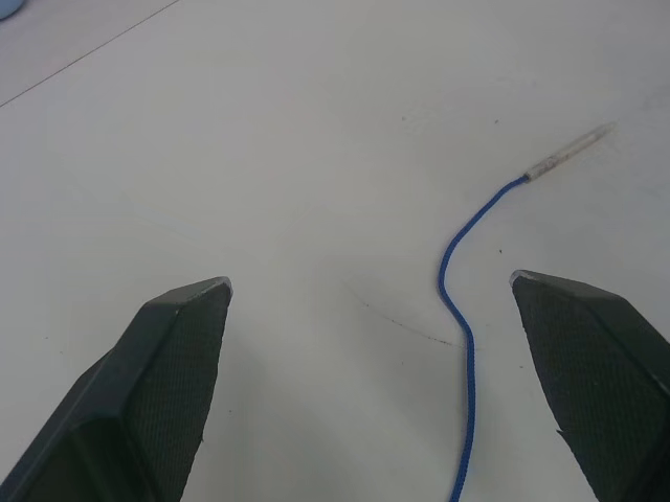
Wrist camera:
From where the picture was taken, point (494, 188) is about 178 mm away.
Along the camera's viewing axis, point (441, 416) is 133 mm out.
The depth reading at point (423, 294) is 156 mm.
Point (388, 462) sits 126 mm from the camera.
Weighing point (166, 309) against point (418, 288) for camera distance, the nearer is point (166, 309).
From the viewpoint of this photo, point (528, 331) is 95 mm away.
